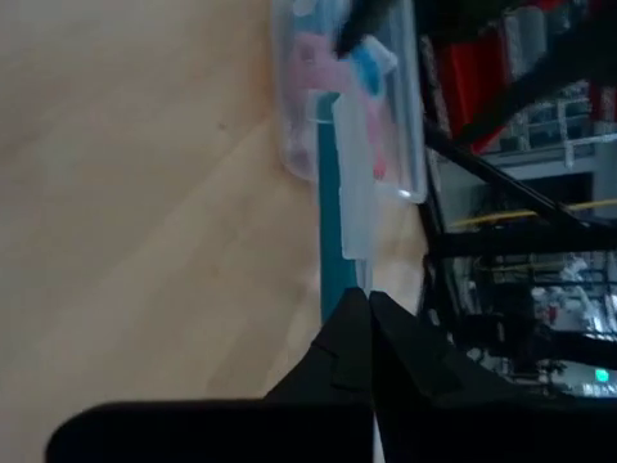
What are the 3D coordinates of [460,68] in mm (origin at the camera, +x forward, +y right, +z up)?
(1856, 694, 740)

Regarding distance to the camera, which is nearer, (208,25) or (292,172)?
(208,25)

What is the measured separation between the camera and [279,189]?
307 mm

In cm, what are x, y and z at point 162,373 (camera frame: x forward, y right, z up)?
(20.2, -7.0, -6.8)

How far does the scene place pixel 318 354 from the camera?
0.231ft

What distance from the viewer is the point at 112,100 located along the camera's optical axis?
0.621 feet

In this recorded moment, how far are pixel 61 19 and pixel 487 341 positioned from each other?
82.5cm

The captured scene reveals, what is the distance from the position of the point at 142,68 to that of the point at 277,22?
152mm

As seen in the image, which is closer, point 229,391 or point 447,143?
point 229,391

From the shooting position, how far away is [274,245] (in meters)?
0.295

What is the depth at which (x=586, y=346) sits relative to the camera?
0.718 metres

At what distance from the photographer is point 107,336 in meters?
0.179

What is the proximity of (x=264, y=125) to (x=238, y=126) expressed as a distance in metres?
0.030

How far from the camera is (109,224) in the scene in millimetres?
184

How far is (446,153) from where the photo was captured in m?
0.586

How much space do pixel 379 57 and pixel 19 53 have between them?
0.303 meters

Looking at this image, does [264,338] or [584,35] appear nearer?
[584,35]
